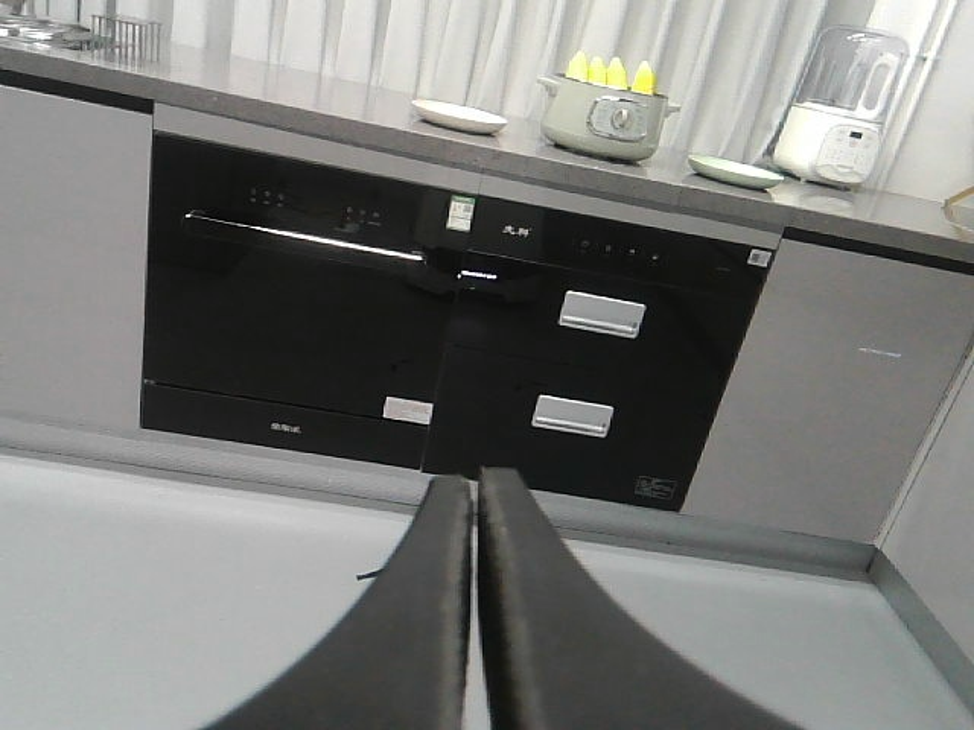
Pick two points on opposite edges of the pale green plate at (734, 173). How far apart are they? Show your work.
Real span ≈ 18.3 cm
Edges: (689, 163), (779, 183)
Span in the image = √((779 − 689)² + (183 − 163)²) = 92 px
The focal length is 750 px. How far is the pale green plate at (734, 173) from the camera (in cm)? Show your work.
Distance = focal length × real span ÷ span in the image = 750 × 18.3 ÷ 92 = 149.2 cm
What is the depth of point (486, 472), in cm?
11.3
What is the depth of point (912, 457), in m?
1.65
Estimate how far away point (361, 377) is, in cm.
153.5
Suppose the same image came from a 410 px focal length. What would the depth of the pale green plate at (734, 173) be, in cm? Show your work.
Distance = focal length × real span ÷ span in the image = 410 × 18.3 ÷ 92 = 81.6 cm
